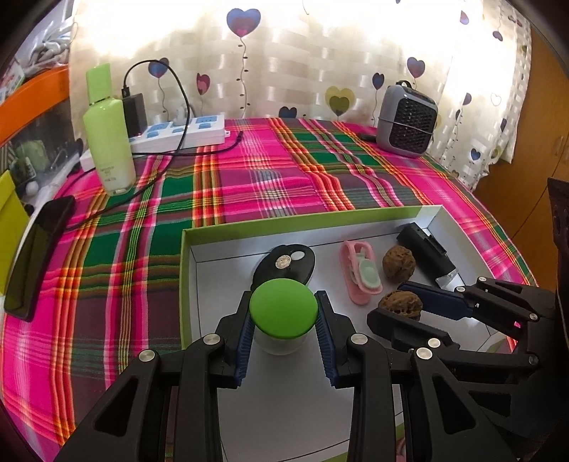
### Work out how far the green lid at (283,312) is from the camera's viewpoint. I need it in centimeters. Digits only.
9.8

### Please tell me the depth of the black oval gadget at (288,264) as seen from the camera. I need it in centimeters. Digits only.
13.4

### Tell me if the spot at pixel (434,148) is nearer to the camera than 80 centimeters.
Yes

### How far off is the green lid at (283,312) from the black oval gadget at (288,264), in centimeters? Digits only.
4.0

### Camera-to-spot at pixel (284,329) range, in centimeters? Digits only.
9.3

### What distance separates the spot at pixel (243,130) from the spot at pixel (158,246), in centimeters? Digits only.
25.7

